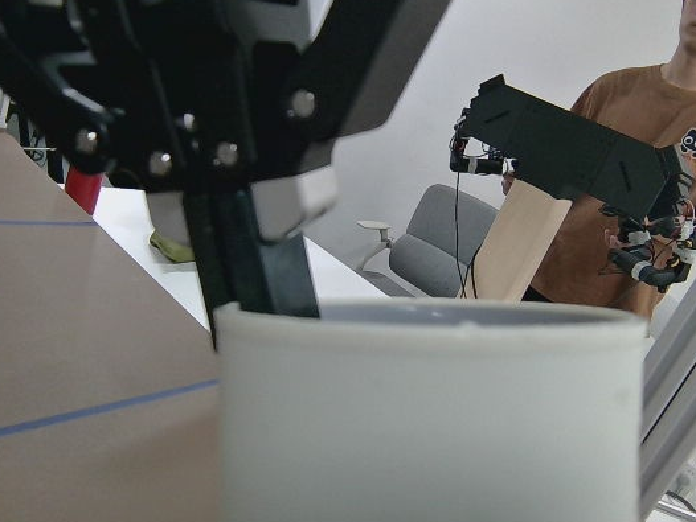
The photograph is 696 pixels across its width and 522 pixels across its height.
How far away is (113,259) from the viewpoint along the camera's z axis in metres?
0.899

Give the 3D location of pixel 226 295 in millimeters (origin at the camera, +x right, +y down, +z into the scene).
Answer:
(-27, 8, 137)

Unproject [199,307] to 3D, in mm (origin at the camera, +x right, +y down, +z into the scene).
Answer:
(-259, 81, 1076)

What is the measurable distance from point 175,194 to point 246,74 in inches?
1.27

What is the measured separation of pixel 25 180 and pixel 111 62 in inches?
40.55

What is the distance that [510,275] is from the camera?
1.197 m

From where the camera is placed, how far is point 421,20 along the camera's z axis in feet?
0.388

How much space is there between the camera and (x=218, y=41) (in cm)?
11.4

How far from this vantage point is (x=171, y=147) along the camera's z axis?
0.417ft

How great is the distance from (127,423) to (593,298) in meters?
1.230

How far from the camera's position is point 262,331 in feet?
0.356

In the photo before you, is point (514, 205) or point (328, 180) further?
point (514, 205)

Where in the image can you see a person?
(680,139)

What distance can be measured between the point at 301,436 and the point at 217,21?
76mm

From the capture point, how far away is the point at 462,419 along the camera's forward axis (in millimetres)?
99

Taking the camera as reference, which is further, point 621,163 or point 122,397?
point 621,163

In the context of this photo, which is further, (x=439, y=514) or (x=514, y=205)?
(x=514, y=205)

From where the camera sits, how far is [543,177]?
1.140m
